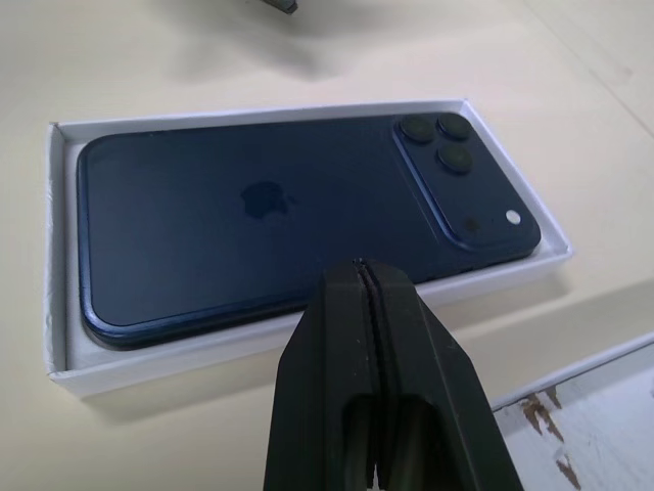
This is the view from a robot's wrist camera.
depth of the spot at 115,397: 11.9 centimeters
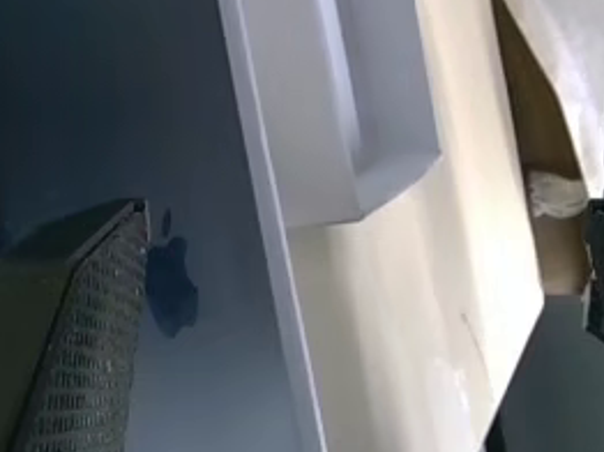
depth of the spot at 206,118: 16.4 centimeters
